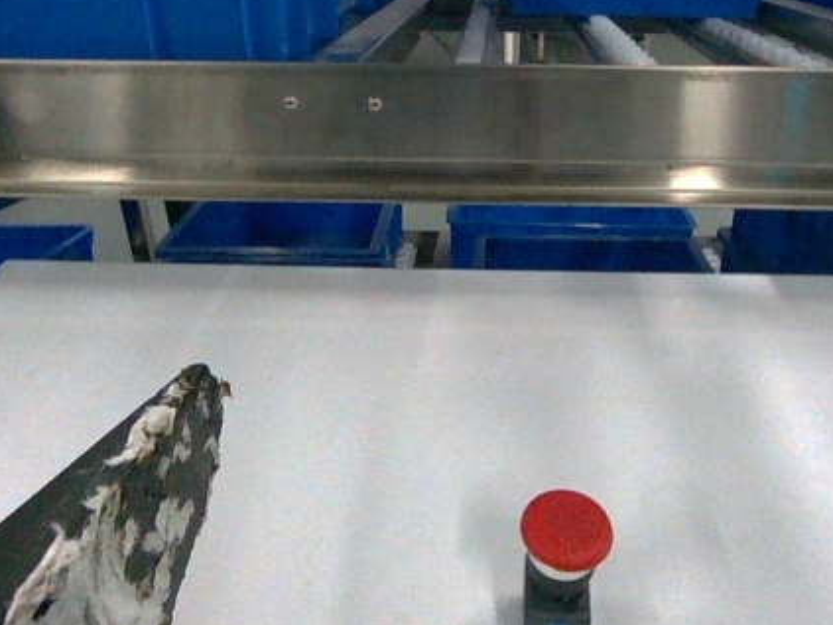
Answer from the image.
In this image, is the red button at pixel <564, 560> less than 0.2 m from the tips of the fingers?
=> No
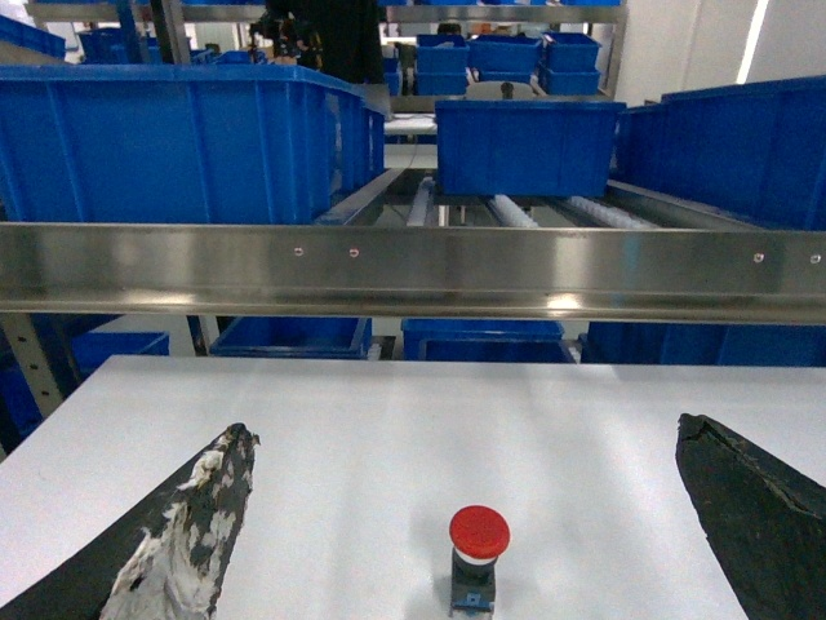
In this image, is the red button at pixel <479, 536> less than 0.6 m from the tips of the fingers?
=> Yes
